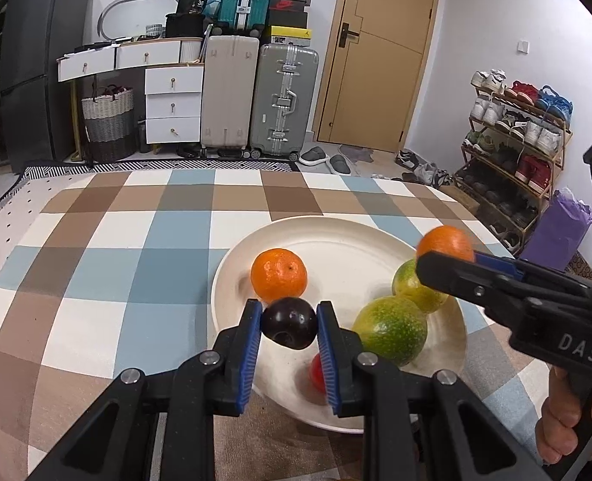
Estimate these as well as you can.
Find the dark plum and give the pixel.

(289, 322)

cream plate visible? (yes/no)

yes

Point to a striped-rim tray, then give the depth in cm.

no striped-rim tray visible

In terms of distance to the camera, which is greater: the surface at (228, 322) or the surface at (369, 364)?

the surface at (228, 322)

